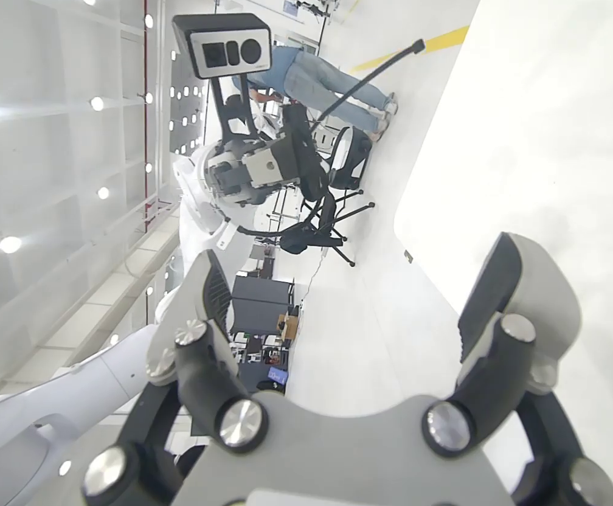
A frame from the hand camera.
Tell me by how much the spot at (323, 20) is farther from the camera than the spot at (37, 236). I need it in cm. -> 90 cm.
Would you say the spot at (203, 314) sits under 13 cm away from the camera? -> Yes.
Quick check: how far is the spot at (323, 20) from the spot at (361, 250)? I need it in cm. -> 590 cm.
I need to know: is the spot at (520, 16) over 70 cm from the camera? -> No.
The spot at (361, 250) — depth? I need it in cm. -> 256 cm.
